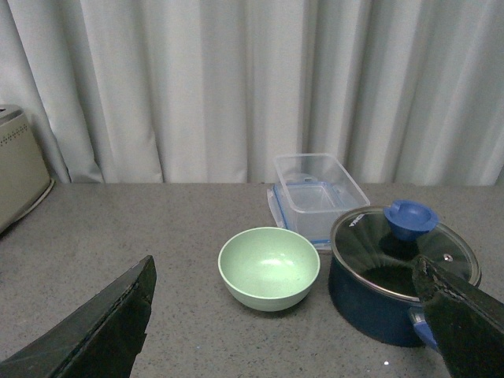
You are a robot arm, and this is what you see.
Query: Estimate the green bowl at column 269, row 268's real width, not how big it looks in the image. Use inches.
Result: Approx. 5.1 inches
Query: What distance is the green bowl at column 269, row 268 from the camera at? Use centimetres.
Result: Approx. 46.5 centimetres
